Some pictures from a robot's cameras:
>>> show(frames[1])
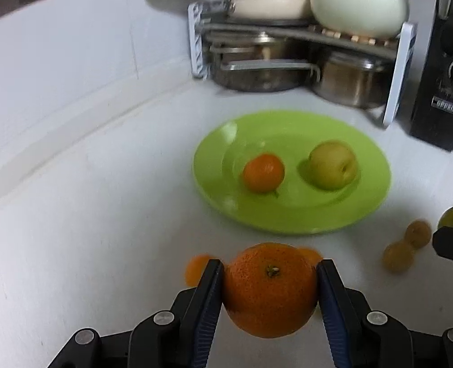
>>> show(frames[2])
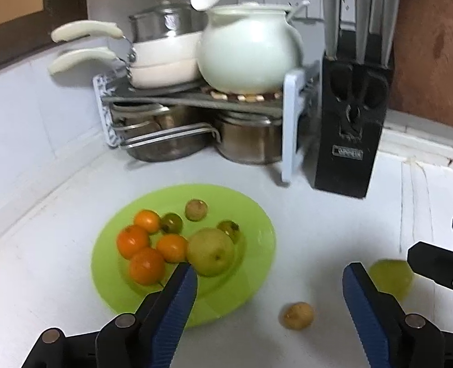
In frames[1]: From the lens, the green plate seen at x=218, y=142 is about 339 mm away.
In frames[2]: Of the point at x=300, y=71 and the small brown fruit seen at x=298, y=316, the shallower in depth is the small brown fruit seen at x=298, y=316.
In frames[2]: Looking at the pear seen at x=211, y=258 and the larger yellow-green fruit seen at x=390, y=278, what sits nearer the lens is the larger yellow-green fruit.
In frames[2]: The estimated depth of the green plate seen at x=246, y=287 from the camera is 257 mm.
